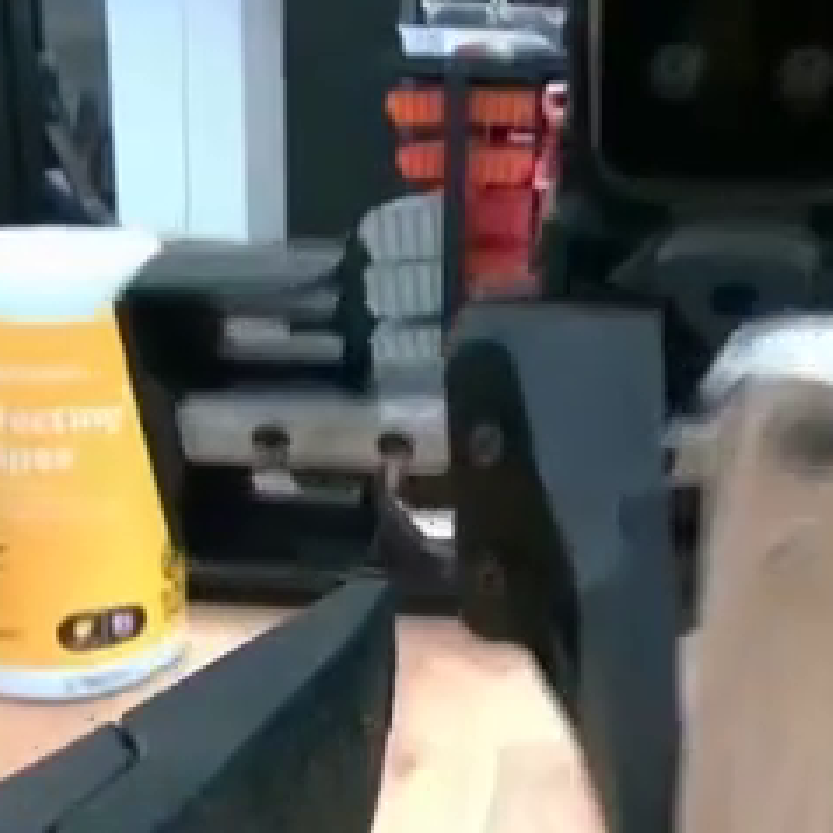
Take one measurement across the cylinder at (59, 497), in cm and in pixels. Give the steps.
True size ≈ 21.9 cm
Endpoints: (37, 228), (76, 699)
Size in the image = sqrt((76 - 37)^2 + (699 - 228)^2) = 473 px
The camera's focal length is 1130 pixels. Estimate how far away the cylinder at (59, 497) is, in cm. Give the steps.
Distance = focal length * true size / size in the image = 1130 * 21.9 / 473 = 52.3 cm
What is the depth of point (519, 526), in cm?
16.6
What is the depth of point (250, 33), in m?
5.092
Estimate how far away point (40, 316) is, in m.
0.487
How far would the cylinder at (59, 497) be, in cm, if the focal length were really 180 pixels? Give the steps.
Distance = focal length * true size / size in the image = 180 * 21.9 / 473 = 8.3 cm
